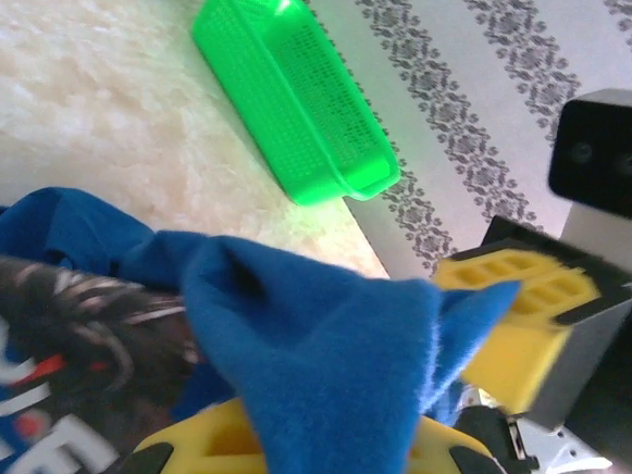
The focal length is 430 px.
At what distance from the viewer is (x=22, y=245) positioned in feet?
0.869

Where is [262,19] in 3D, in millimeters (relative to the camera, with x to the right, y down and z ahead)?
(-88, -361, 708)

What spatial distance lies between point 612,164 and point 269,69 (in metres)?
0.437

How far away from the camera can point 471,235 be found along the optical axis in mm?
727

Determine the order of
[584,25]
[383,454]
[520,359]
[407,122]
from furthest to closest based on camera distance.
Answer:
[407,122] > [584,25] > [520,359] > [383,454]

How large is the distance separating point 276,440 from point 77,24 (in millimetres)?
510

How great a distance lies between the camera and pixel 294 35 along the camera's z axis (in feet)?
2.436

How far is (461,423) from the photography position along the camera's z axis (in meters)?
0.449

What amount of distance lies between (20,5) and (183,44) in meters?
0.210

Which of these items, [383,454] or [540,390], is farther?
[540,390]

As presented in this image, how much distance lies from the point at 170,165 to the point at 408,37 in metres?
0.454

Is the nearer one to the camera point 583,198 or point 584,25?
point 583,198

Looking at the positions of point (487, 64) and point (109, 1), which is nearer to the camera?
point (109, 1)

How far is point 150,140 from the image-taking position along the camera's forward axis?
44.3 cm

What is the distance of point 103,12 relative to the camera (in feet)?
1.564

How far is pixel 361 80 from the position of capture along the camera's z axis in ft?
2.423

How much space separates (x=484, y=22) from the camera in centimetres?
63.6

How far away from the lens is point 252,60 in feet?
1.758

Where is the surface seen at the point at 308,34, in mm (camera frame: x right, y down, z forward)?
(-13, -347, 735)

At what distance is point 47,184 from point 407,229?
0.582 metres

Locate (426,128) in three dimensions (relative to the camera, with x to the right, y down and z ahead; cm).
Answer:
(18.3, -17.9, 71.4)

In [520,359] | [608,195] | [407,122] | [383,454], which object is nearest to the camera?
[383,454]

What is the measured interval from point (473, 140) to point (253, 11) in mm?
405
